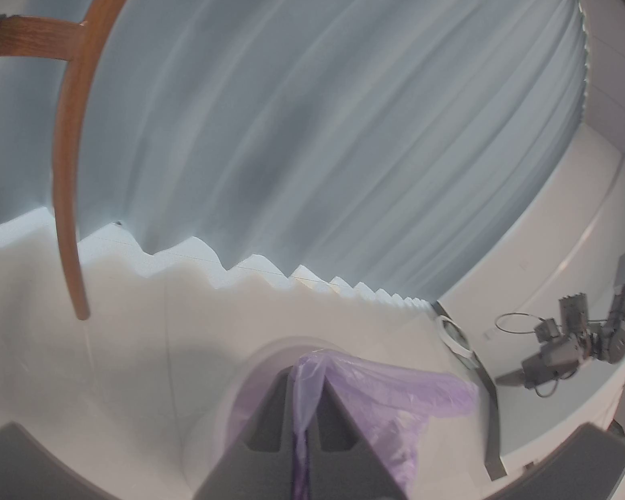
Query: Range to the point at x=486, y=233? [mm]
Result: 1221 mm
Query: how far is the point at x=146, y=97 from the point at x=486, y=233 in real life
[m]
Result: 1.77 m
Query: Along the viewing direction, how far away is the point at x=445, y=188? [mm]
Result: 711 mm
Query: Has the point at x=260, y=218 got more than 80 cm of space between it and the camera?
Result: Nope
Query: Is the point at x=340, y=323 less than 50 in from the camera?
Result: Yep
